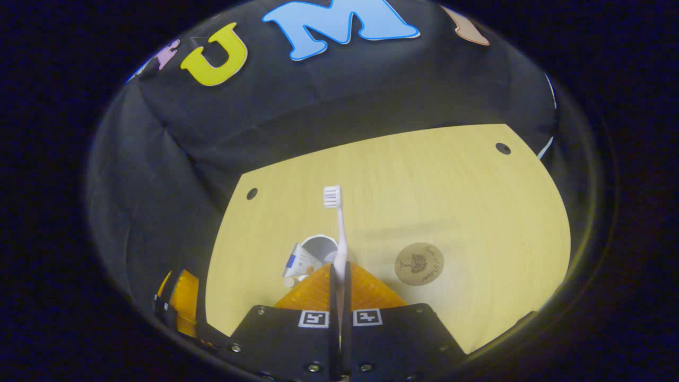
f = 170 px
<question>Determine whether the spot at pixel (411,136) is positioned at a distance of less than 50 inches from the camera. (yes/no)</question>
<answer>Yes.</answer>
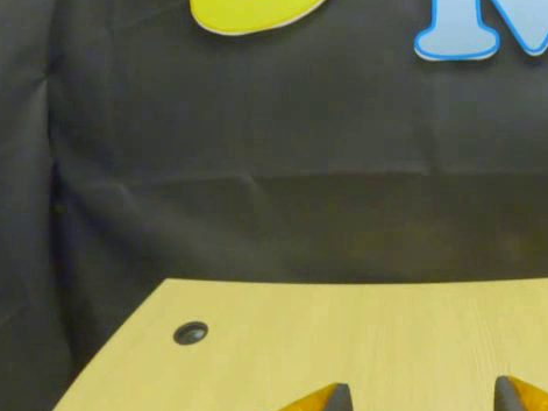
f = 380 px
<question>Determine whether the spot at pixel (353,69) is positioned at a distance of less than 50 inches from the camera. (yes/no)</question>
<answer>Yes.</answer>
